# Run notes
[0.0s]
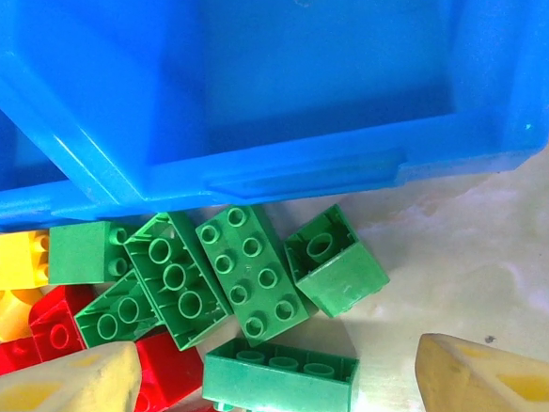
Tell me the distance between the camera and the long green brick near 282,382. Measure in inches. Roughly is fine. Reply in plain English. Measured from the camera, the long green brick near 282,382 is 6 inches away.
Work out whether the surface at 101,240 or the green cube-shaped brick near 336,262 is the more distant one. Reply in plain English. When the surface at 101,240 and the green cube-shaped brick near 336,262 are compared by camera distance, the farther is the surface at 101,240.
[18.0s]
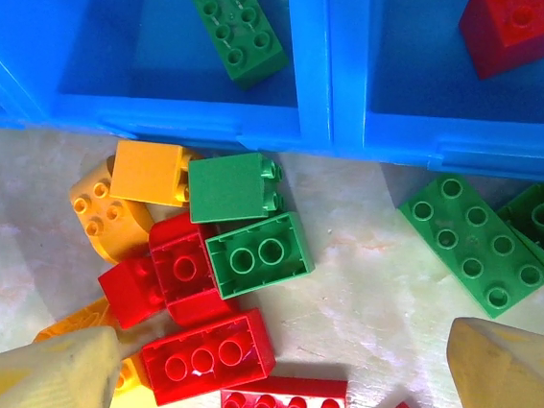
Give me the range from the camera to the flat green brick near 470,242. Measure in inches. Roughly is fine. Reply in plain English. The z-distance from the camera to the flat green brick near 470,242 is 7 inches.
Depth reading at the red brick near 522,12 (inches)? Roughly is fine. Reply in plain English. The red brick near 522,12 lies at roughly 6 inches from the camera.
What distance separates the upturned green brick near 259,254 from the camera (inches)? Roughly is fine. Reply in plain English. The upturned green brick near 259,254 appears at a camera distance of 7 inches.
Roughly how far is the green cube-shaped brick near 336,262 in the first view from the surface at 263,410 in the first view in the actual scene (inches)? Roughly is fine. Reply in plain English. The actual distance between the green cube-shaped brick near 336,262 in the first view and the surface at 263,410 in the first view is close to 3 inches.
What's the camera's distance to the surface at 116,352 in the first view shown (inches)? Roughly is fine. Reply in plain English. Along the camera's viewing axis, the surface at 116,352 in the first view shown is 3 inches out.
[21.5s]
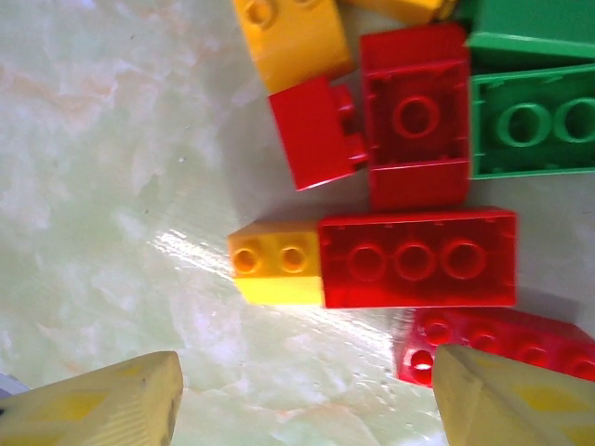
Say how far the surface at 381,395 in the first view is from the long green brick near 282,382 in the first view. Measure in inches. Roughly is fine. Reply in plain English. A straight line from the surface at 381,395 in the first view to the long green brick near 282,382 in the first view would be 2 inches long.
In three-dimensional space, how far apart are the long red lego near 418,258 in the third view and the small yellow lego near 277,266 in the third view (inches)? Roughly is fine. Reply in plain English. The long red lego near 418,258 in the third view and the small yellow lego near 277,266 in the third view sit about 2 inches from each other.
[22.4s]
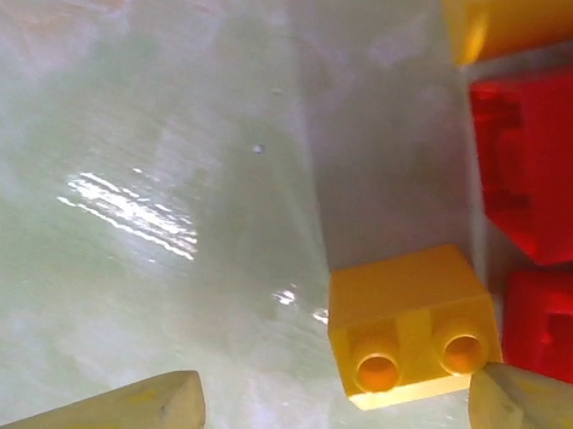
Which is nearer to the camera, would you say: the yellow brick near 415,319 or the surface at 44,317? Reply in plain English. Measured from the camera, the closer of the yellow brick near 415,319 and the surface at 44,317 is the yellow brick near 415,319.
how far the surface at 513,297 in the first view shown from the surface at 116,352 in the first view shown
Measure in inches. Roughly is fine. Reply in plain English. The surface at 116,352 in the first view shown lies at a distance from the surface at 513,297 in the first view shown of about 6 inches.
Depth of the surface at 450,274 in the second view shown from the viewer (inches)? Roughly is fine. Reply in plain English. The distance from the camera to the surface at 450,274 in the second view shown is 7 inches.
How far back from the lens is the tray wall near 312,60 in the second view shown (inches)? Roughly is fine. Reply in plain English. From where the picture was taken, the tray wall near 312,60 in the second view shown is about 5 inches away.
